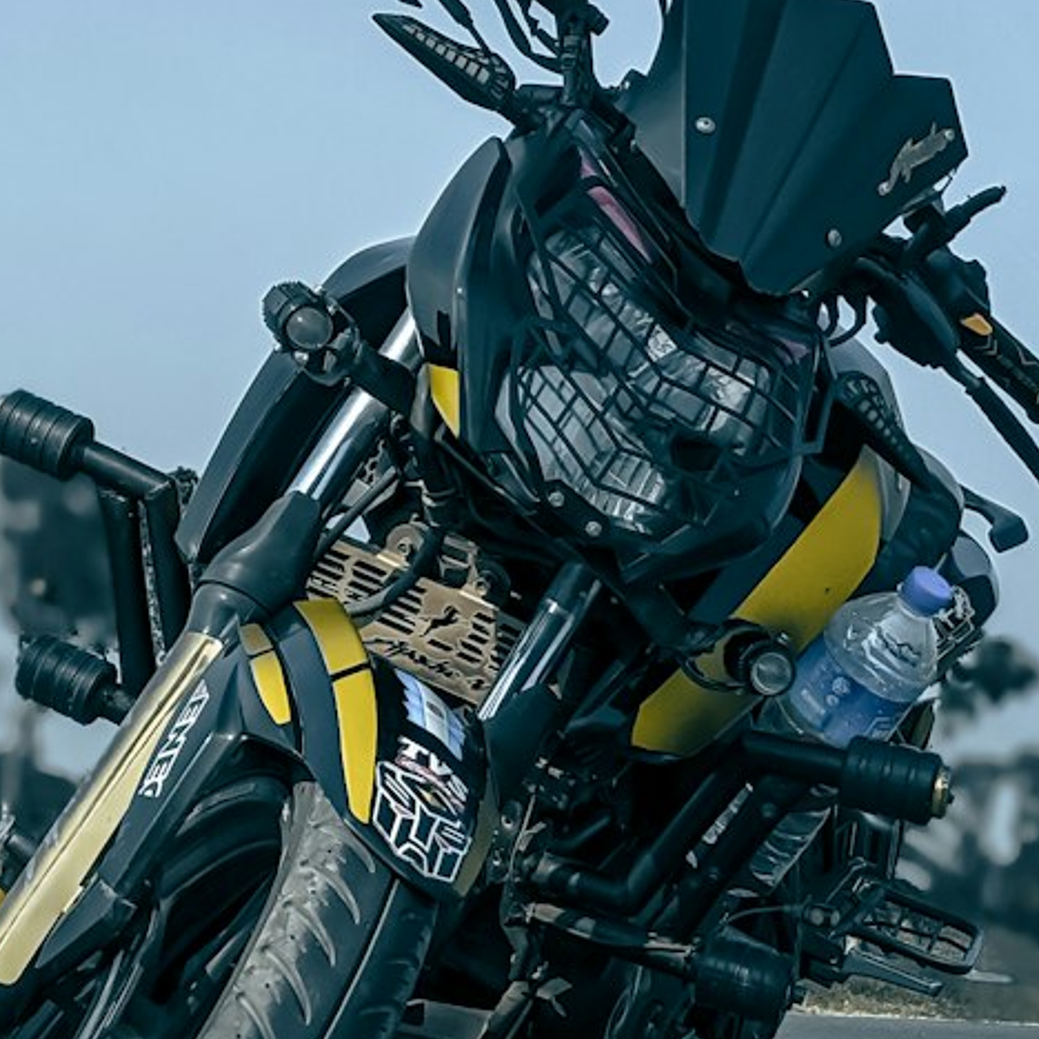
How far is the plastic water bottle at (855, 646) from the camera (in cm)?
350.2
